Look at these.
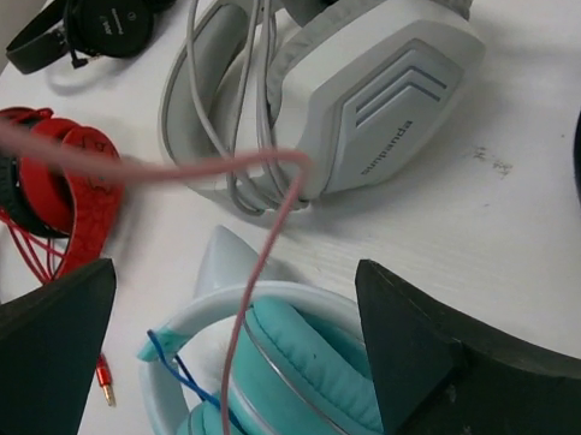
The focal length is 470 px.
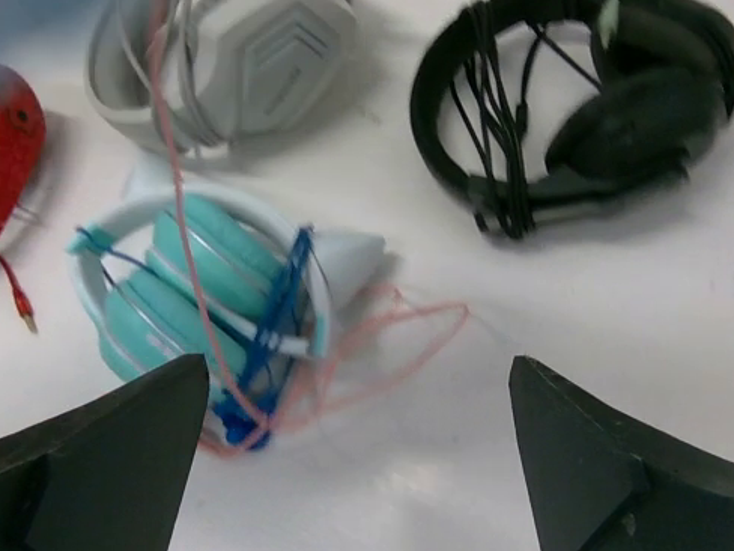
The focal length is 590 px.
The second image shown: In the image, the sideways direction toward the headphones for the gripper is right.
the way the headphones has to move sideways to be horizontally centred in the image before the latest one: right.
